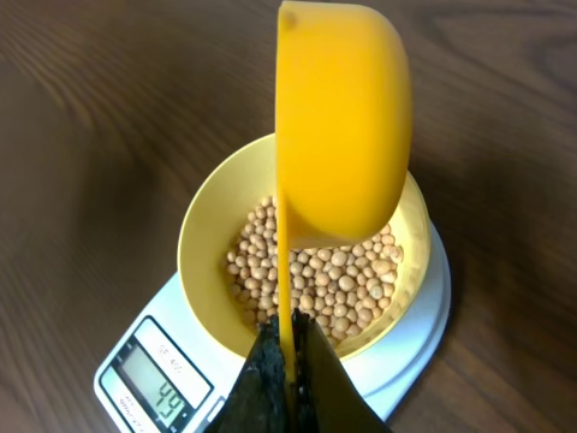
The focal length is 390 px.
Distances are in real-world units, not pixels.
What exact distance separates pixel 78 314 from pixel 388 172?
28.3 cm

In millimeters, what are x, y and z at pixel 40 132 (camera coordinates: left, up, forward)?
(257, 86, 394)

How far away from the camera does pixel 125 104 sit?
379 millimetres

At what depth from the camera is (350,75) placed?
0.089m

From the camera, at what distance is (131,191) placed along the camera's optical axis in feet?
1.080

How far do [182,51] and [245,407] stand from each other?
398 millimetres

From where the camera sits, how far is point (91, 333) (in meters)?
0.282

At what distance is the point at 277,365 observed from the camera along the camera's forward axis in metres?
0.072

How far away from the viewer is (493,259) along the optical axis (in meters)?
0.235

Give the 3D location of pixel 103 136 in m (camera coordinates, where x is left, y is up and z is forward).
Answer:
(0.177, 0.076, 0.367)

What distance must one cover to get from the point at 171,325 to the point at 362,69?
8.13 inches

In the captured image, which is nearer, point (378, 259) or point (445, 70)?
point (378, 259)

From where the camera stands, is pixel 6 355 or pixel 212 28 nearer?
pixel 6 355

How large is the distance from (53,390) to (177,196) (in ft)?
0.541

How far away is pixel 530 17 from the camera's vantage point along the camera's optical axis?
0.301 m

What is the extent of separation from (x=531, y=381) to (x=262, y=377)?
199 millimetres

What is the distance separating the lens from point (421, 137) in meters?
0.281

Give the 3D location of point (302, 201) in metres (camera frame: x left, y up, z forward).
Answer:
(-0.003, 0.003, 0.090)

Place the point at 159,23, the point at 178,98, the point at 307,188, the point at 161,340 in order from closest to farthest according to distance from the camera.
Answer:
the point at 307,188
the point at 161,340
the point at 178,98
the point at 159,23

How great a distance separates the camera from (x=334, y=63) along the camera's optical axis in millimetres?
89

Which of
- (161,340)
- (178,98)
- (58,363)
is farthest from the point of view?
(178,98)

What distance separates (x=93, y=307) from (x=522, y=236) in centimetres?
29.9

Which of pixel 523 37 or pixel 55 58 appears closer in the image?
pixel 523 37
